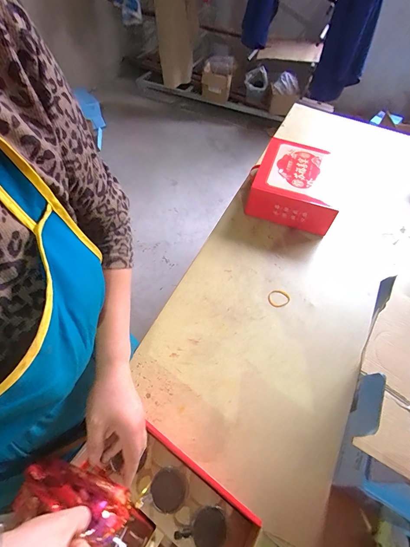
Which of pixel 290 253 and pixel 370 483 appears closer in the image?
pixel 370 483

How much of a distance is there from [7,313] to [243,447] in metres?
0.539

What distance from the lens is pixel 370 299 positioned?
80.5 cm

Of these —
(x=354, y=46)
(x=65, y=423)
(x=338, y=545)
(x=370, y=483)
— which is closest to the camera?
(x=65, y=423)

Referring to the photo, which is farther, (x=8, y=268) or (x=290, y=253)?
(x=290, y=253)

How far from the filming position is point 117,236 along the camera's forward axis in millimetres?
388

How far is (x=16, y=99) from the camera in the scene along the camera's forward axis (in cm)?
19.9

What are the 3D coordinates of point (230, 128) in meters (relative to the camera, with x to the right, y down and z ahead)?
(0.239, -1.340, 2.622)

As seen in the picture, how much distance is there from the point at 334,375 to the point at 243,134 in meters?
2.438

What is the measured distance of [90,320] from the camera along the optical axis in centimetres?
28.7

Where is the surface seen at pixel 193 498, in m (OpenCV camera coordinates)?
(-0.019, 0.371, 0.466)

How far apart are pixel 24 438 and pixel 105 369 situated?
120 millimetres

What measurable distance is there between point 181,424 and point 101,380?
28.9cm

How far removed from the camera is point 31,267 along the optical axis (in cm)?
22.0

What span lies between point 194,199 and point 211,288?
1.407 meters

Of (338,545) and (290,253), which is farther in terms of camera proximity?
(290,253)

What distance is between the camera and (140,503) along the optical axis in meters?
0.458

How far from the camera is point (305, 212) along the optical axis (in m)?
0.885

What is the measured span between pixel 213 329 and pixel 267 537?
0.397 meters

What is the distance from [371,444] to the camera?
371mm

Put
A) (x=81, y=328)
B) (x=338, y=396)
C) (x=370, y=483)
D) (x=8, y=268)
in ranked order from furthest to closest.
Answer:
(x=338, y=396)
(x=370, y=483)
(x=81, y=328)
(x=8, y=268)

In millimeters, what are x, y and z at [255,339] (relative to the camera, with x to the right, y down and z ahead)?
(127, 165, 712)

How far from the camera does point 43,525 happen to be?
0.983 ft
